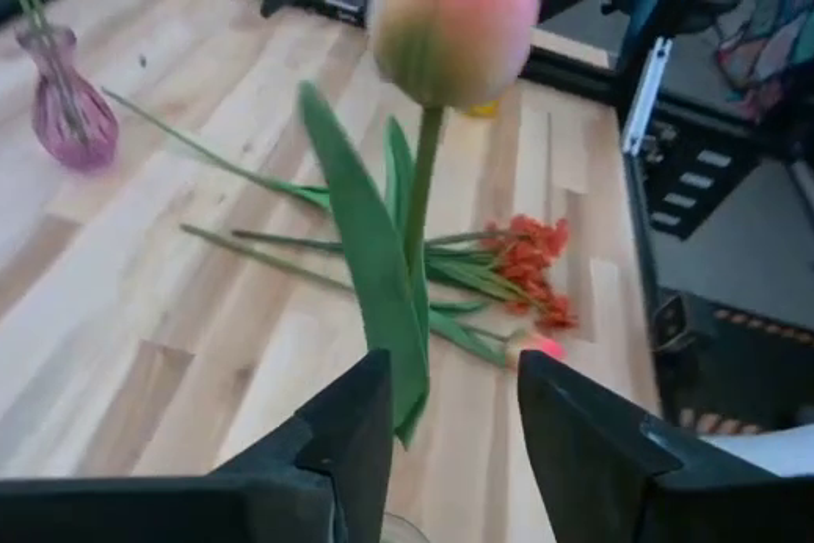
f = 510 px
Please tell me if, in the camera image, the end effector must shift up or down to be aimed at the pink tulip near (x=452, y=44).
up
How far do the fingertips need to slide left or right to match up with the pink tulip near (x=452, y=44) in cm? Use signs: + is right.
-0.3
